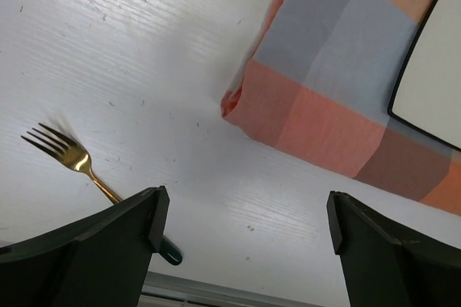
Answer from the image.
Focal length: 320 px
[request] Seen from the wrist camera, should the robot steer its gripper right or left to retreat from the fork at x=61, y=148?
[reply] right
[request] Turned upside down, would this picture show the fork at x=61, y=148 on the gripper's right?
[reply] yes
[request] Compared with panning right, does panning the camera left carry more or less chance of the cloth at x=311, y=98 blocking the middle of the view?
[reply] less
